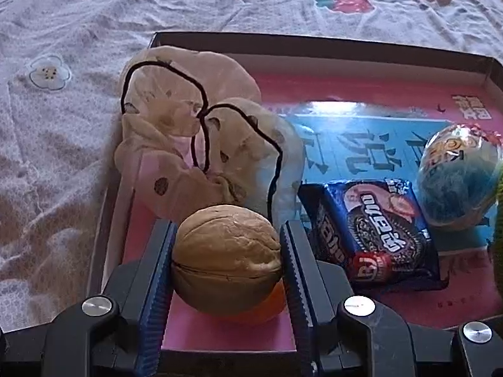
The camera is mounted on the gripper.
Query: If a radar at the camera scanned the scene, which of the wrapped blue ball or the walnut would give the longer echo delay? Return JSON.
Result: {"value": "the wrapped blue ball"}
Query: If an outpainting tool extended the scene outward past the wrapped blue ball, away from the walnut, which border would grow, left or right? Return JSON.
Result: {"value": "right"}
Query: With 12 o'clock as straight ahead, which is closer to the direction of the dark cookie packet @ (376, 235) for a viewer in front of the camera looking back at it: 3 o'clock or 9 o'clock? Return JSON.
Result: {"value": "9 o'clock"}
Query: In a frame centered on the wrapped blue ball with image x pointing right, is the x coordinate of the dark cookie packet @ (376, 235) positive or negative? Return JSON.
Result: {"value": "negative"}
